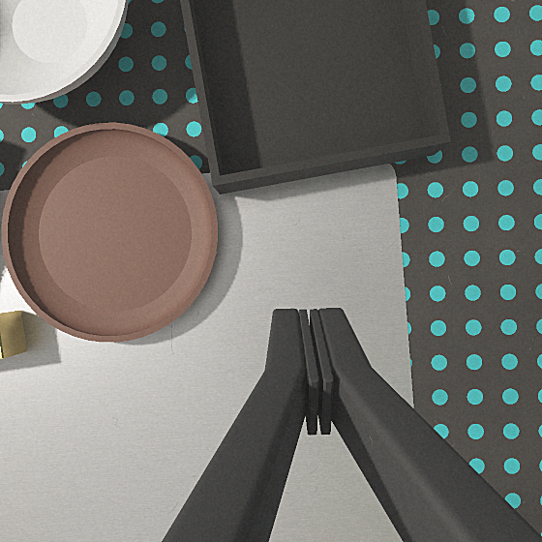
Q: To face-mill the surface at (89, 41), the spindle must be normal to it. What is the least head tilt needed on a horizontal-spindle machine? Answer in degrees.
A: 59°
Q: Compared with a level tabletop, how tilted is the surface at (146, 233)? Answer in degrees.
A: 0°
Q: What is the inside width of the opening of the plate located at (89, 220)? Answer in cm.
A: 14.3 centimeters
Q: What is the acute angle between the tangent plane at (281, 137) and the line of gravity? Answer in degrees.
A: 90°
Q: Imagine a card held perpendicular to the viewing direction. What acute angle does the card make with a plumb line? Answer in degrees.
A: 88°
